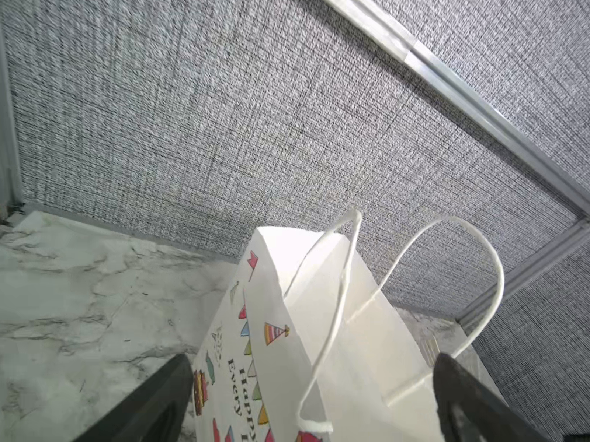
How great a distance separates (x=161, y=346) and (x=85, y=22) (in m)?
0.418

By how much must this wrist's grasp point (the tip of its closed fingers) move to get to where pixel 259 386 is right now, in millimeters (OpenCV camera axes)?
(-30, 66, 95)

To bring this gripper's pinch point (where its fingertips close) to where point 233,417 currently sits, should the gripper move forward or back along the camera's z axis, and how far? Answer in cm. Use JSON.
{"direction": "forward", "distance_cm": 12.1}

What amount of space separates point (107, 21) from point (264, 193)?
1.022ft

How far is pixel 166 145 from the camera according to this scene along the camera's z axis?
0.434 meters

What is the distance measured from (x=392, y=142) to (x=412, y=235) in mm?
246

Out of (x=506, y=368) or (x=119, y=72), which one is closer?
(x=119, y=72)

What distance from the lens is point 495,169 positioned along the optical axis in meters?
0.522

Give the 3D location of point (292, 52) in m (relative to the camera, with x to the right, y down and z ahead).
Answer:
(-0.003, -0.235, 0.372)

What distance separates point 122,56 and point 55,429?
0.429 m

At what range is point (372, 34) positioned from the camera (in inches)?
13.51

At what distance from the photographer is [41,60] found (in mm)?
353

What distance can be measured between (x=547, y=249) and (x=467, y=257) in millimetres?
228

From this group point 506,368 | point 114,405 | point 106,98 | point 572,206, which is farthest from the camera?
point 506,368

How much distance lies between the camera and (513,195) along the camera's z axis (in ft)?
1.861

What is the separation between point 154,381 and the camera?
0.077 meters

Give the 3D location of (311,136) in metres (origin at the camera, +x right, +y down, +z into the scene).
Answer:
(0.032, -0.141, 0.443)

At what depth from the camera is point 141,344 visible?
0.351 m

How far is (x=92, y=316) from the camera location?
351 millimetres

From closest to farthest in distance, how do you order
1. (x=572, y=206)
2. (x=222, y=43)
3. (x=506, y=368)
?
(x=222, y=43) → (x=572, y=206) → (x=506, y=368)

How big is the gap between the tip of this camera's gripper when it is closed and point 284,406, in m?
0.092

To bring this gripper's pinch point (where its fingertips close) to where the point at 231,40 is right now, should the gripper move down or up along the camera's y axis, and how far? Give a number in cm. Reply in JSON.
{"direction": "up", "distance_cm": 29.1}

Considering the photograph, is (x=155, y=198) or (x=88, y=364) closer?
(x=88, y=364)

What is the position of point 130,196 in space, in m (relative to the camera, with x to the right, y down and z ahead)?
(-0.303, -0.043, 0.470)

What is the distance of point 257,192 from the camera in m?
0.496

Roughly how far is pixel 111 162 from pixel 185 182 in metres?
0.118
